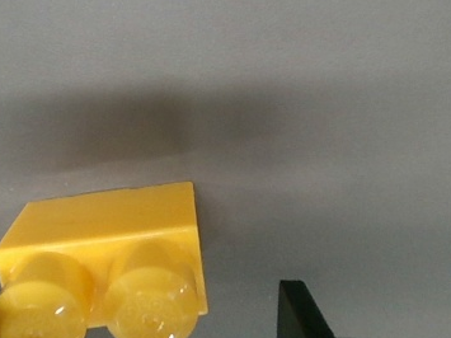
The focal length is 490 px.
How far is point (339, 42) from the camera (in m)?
0.17
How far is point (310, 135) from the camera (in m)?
0.18
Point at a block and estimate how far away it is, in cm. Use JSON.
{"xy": [108, 259], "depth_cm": 14.3}
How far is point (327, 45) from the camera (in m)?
0.17
